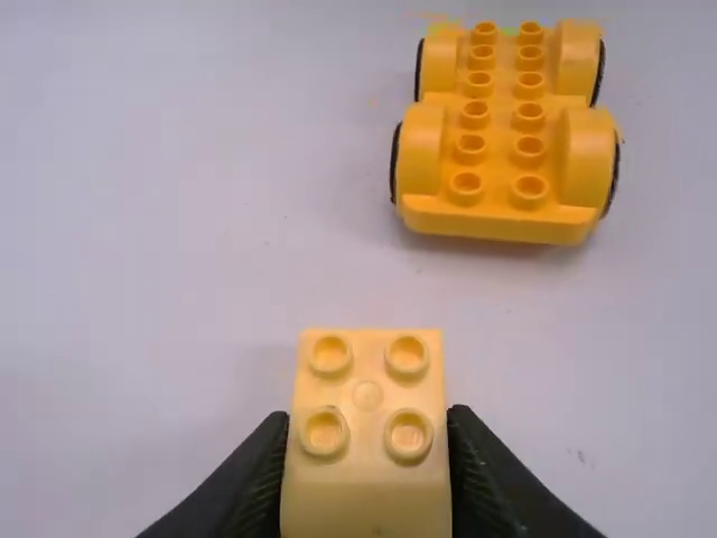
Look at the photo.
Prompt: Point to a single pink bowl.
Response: Not in frame

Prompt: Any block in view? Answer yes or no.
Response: Yes

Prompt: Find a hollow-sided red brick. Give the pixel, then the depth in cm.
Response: Not visible

